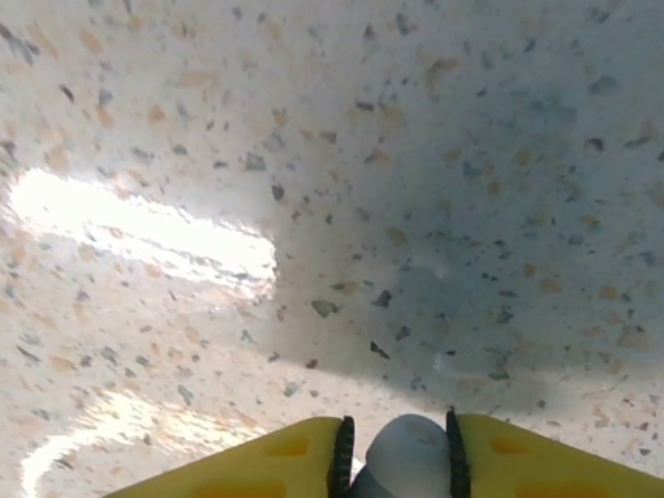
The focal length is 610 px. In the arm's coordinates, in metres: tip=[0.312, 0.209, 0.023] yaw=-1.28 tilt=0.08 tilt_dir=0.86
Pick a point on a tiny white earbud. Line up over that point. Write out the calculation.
Tiny white earbud: at (408, 462)
Where the gripper would land: (396, 445)
Gap right in the picture ≈ 0.001 m
Gap up in the picture ≈ 0.005 m (measured parallel to the ground, though from here the point appears below the landing spot)
Picture right, in the arm's axes = (cos(yaw), sin(yaw)) = (cos(-1.28), sin(-1.28)) = (0.287, -0.958)
Picture up, in the arm's axes = (-sin(yaw), cos(yaw)) = (0.958, 0.287)
Move = gap right × picture right + gap up × picture up = 0.001 × (0.287, -0.958) + 0.005 × (0.958, 0.287) = (0.005, 0.000) m
Target = tip + move = (0.312, 0.209) + (0.005, 0.000) = (0.317, 0.209) m
Distance to move = √(0.005² + 0.000²) = 0.005 m
Lined up to begin with (within 0.02 m)? 0.005 < 0.02, so yes
